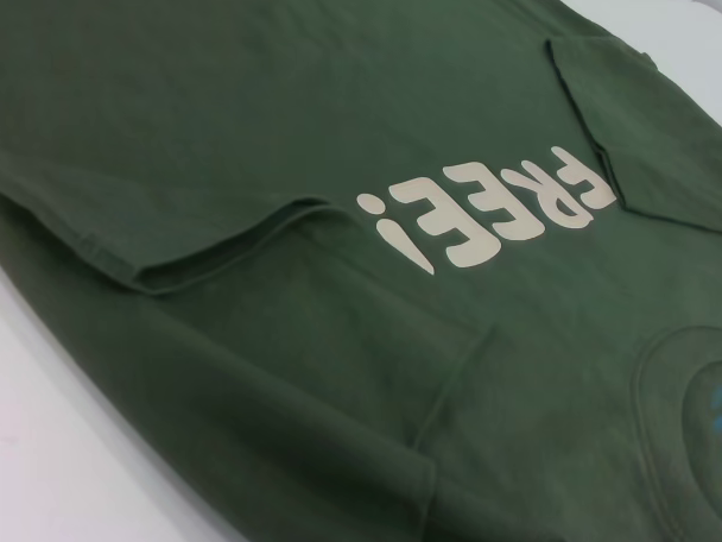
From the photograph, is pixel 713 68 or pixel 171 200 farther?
pixel 713 68

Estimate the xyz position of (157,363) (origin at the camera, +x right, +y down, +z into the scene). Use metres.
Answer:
(-0.061, 0.027, 0.216)

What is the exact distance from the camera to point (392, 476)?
0.219 metres

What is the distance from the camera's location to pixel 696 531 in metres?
0.259

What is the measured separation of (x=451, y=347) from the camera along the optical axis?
0.272 meters

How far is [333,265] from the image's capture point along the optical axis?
10.88 inches

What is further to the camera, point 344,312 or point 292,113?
point 292,113

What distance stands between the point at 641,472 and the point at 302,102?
0.717 ft

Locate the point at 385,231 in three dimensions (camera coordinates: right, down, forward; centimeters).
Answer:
(1.0, -1.7, 30.7)

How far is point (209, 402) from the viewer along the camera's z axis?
21.4cm

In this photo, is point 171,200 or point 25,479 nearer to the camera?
point 25,479

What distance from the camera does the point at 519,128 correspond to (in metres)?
0.421

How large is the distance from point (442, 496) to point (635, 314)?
15.8 centimetres

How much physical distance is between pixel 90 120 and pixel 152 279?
0.277 ft

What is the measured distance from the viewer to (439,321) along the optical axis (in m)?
0.279

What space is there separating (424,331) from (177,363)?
0.096 m

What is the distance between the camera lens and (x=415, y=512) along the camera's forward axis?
218mm
